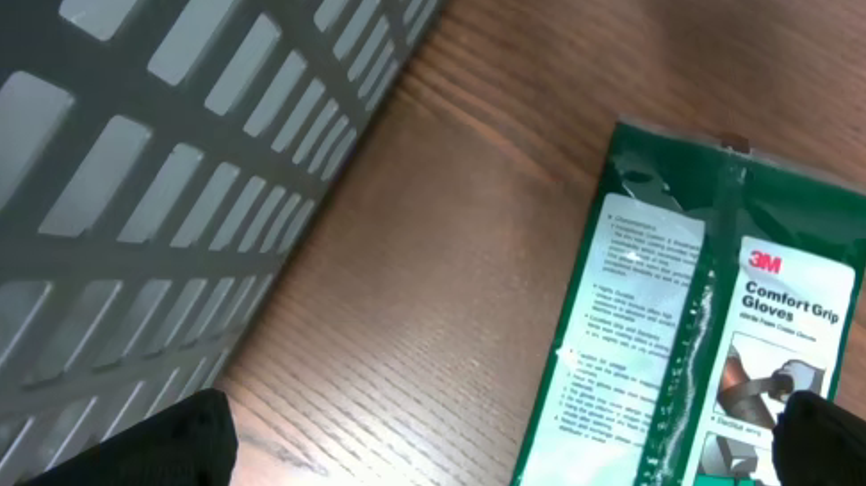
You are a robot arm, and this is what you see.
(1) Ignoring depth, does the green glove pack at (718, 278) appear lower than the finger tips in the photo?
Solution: No.
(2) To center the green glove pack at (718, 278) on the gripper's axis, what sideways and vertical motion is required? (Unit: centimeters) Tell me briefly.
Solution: Go 10 centimeters to the right and 8 centimeters down.
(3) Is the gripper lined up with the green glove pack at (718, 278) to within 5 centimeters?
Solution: No.
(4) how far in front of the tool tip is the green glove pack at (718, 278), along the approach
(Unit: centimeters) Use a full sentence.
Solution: Along the gripper's pointing direction, the green glove pack at (718, 278) lies ahead of the fingertips by 17 centimeters.
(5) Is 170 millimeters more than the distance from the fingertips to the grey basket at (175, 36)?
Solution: Yes.
